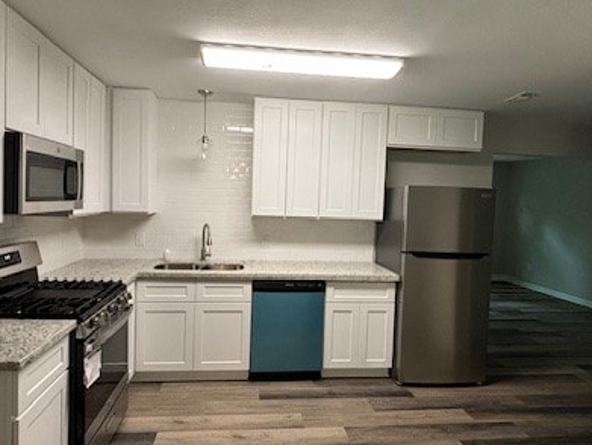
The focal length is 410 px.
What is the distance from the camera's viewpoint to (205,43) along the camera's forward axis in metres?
2.37

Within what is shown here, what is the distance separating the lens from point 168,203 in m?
3.90

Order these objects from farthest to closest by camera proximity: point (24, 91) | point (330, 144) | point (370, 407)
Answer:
point (330, 144), point (370, 407), point (24, 91)

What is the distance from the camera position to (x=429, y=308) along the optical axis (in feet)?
11.4

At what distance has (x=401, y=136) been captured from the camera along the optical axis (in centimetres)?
378

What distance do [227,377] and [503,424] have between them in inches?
82.7

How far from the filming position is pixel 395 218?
364cm

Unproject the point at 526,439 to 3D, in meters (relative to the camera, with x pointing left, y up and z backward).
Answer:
(-1.52, -1.44, -2.79)

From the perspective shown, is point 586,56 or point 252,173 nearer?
point 586,56

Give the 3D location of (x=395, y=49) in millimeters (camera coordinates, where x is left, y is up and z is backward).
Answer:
(-575, 1007, -2389)

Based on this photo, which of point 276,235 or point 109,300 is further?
point 276,235

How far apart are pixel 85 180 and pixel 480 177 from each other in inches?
144

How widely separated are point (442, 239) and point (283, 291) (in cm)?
138

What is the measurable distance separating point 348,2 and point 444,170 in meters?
2.74

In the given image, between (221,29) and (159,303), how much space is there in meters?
2.14

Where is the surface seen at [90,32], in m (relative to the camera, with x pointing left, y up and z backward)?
(1.16, 1.06, -2.26)

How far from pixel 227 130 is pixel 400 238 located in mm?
1884

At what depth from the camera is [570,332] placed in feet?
17.1

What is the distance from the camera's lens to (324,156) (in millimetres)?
3698

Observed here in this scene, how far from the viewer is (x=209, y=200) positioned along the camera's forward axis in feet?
12.9

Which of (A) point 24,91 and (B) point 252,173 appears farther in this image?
(B) point 252,173

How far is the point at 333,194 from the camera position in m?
3.74

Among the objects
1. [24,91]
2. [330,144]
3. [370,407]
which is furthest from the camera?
[330,144]
